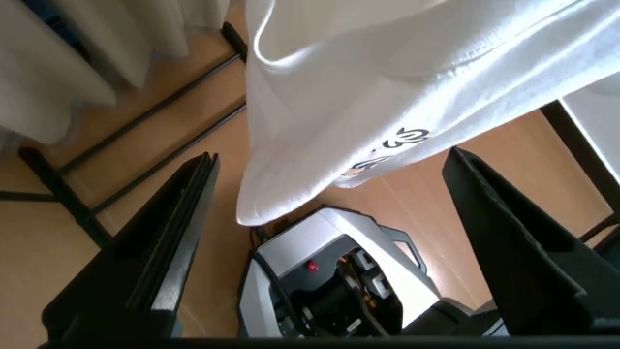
Input: Could you tell me how far apart the spot at 113,178 and the spot at 346,267 really are in cm? Digits only.
Output: 81.1
Input: distance camera the spot at 391,269
I need it in cm. Digits only.
Output: 92.8
Input: Estimate depth: the spot at 113,178. I need it in cm. Digits only.
Output: 102.1
Input: In this photo, does the spot at 323,318 lie less than 180 cm from the point the shot was taken from? (yes/no)
Output: Yes
